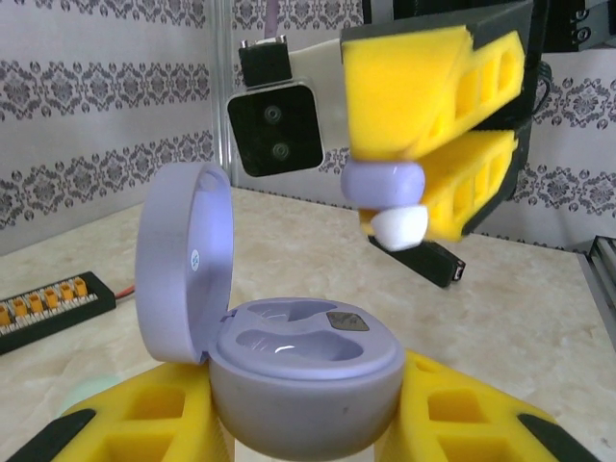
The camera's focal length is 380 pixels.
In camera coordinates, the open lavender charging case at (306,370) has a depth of 61 mm.
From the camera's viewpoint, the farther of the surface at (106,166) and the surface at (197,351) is the surface at (106,166).
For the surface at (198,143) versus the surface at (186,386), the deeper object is the surface at (198,143).
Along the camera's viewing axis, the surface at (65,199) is 566 mm out.
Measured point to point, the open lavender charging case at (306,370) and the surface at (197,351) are 21 mm apart.
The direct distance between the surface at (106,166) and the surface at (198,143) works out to 229 mm.
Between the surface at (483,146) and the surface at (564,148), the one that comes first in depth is the surface at (483,146).
